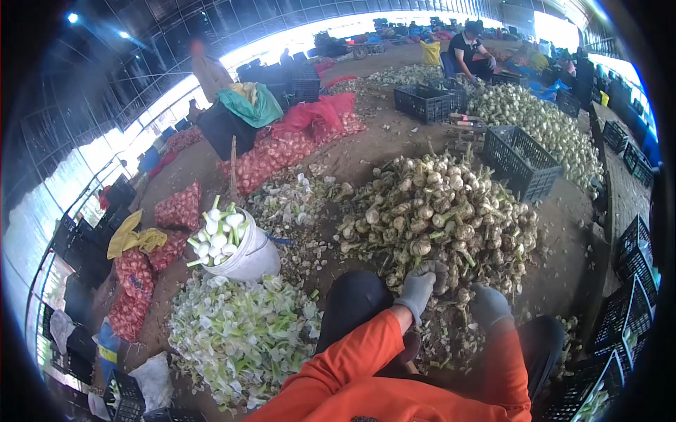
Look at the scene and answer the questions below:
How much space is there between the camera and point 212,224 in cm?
73.3

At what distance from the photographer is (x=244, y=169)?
149.2cm

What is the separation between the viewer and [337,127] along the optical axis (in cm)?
164.4

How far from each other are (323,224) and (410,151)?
83.1cm

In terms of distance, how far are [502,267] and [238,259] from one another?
0.983m

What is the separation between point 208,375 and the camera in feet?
2.271

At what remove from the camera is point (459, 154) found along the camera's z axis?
1.237 meters

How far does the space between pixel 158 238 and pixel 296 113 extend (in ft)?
4.881

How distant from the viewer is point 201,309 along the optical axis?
742 millimetres

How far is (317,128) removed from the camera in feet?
5.660

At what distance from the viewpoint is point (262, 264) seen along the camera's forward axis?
90.6cm

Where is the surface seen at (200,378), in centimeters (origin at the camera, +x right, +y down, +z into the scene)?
(-72.6, 86.0, 76.3)

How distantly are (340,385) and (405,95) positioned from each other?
2163 mm

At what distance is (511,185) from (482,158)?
1.042 feet

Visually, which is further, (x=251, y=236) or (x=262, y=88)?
(x=262, y=88)

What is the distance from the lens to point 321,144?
1.701 m

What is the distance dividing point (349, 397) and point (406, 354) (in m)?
0.567

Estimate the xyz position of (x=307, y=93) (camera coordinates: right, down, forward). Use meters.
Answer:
(-0.235, -1.071, 1.634)

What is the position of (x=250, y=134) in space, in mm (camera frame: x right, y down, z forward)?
(-704, -707, 1634)
